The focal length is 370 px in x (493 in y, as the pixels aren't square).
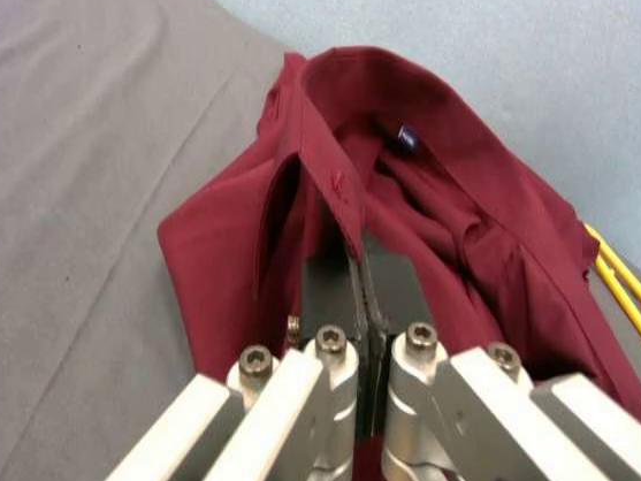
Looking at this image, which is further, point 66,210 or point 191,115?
point 191,115

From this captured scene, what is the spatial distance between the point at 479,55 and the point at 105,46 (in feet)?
1.61

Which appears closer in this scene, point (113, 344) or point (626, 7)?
point (113, 344)

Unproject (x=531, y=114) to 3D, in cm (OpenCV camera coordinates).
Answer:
(32.9, -14.8, 59.3)

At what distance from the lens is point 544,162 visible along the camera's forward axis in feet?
2.06

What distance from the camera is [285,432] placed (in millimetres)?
67

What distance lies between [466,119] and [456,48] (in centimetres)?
35.3

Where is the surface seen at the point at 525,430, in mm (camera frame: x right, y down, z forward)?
(35, 25, 65)

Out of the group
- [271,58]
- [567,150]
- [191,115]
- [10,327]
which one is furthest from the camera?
[567,150]

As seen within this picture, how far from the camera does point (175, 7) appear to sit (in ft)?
1.33

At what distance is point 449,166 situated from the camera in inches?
10.35

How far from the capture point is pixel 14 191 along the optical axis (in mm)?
207

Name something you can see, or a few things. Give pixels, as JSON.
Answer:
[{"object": "hanger", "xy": [630, 306]}]

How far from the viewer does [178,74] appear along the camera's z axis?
33.6 cm

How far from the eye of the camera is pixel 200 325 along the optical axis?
175 mm

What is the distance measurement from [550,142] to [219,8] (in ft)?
1.73

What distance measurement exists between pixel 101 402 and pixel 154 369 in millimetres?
27

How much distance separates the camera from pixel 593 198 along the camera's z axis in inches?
25.45
